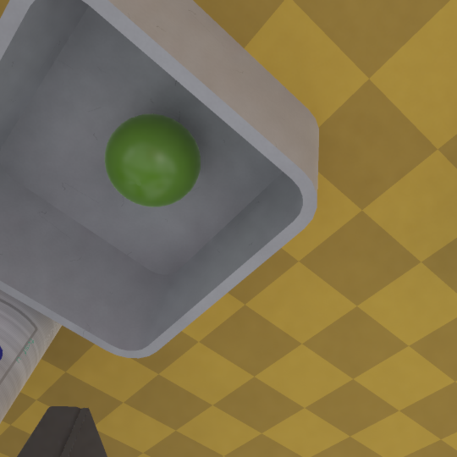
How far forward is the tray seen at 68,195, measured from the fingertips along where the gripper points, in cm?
The tray seen at 68,195 is 9.3 cm ahead.

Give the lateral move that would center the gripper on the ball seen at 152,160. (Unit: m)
0.044 m left, more or less.

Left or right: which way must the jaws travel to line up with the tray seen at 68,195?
Pretty sure it's left.

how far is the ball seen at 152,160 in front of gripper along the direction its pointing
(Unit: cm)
6.2 cm from the fingertips.

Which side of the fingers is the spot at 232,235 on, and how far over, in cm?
Should be 2.3 cm left.

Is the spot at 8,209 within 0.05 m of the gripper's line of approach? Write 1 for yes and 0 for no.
0

